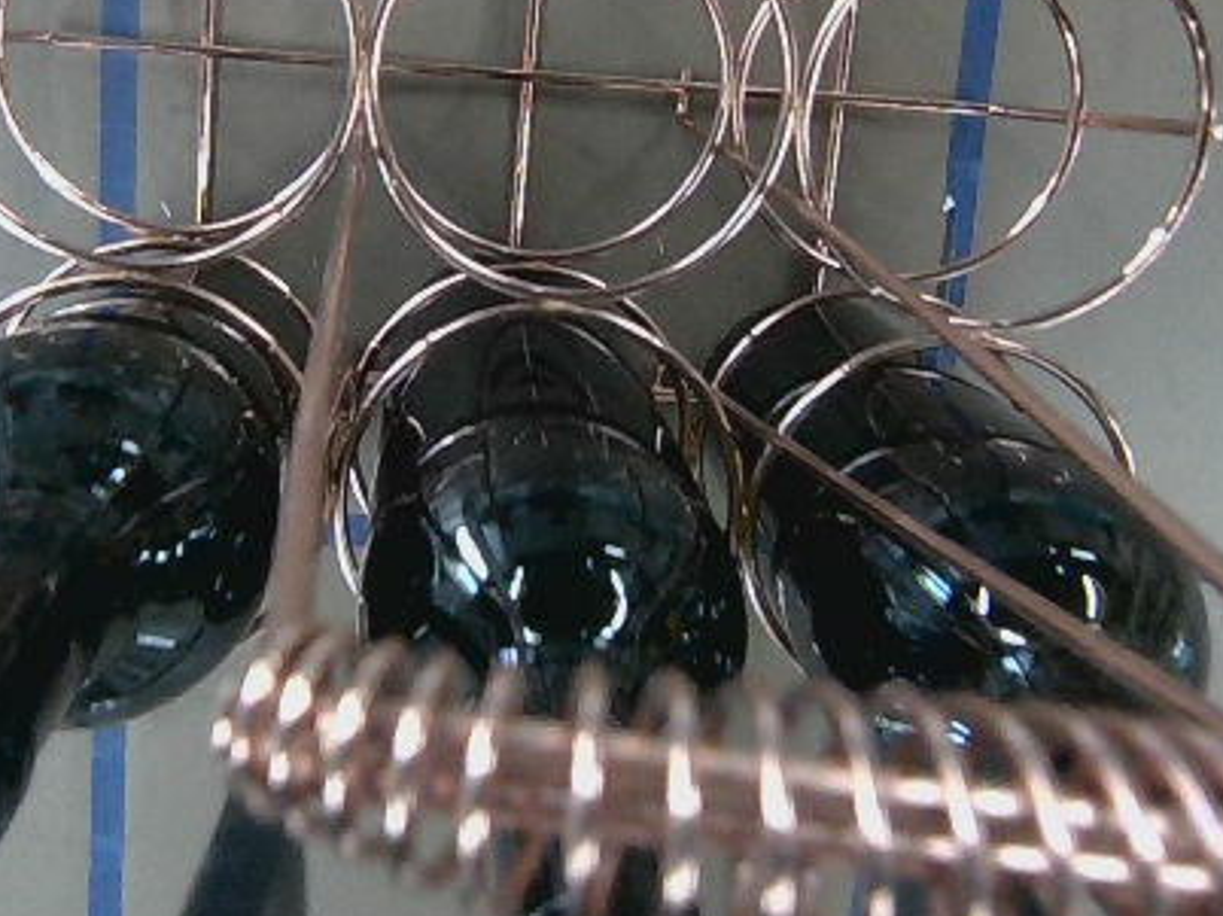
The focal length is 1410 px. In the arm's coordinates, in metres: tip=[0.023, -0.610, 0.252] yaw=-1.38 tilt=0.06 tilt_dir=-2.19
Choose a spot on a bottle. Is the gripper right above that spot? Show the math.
Bottle: pixel (71, 491)
Spot straight below the gripper: (587, 842)
Error right in the picture ≈ -0.073 m
Error up in the picture ≈ 0.026 m
Picture right, in the arm's axes = (cos(yaw), sin(yaw)) = (cos(-1.38), sin(-1.38)) = (0.190, -0.982)
Picture up, in the arm's axes = (-sin(yaw), cos(yaw)) = (0.982, 0.190)
Move = error right × picture right + error up × picture up = -0.073 × (0.190, -0.982) + 0.026 × (0.982, 0.190) = (0.012, 0.077) m
Goal = tip + move = (0.023, -0.610) + (0.012, 0.077) = (0.035, -0.533) m
Distance to move = √(0.012² + 0.077²) = 0.078 m
Lined up (within 0.02 m)? 0.078 ≥ 0.02, so no
